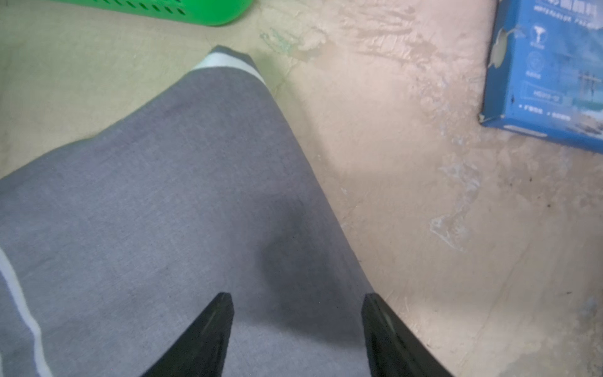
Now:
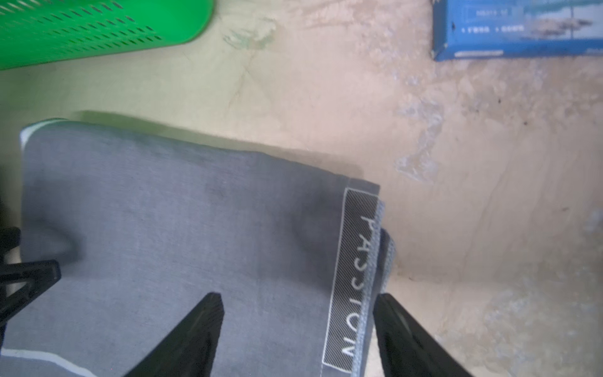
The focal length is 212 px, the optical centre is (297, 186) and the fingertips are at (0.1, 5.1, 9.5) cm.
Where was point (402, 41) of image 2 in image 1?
[454, 96]
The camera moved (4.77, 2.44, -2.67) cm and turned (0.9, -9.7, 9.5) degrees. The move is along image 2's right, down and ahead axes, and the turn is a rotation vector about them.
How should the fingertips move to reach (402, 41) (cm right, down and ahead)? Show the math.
Match in image 1: (454, 96)
Lens distortion: small
Without the rotation = (454, 96) rotated by (-0.9, 9.7, -9.5) degrees = (496, 55)
Parallax in x = 496 − 402 = 94 px
Pixels from centre = 496 − 297 = 199 px
Depth = (focal length × move right − pixels from centre × move ahead) / parallax = (212 × 4.77 − 199 × (-2.67)) / 94 = (1011.24 − (-531.33)) / 94 = 1542.57 / 94 = 16.4 cm
Right of the camera ≈ 8.1 cm
Down from the camera ≈ -10.5 cm
From the fingertips = (right, down, depth) − fingertips = (8.1, -10.5, 16.4) − (0.1, 5.1, 9.5) = (8.0, -15.6, 6.9) cm
Between the fingers? no
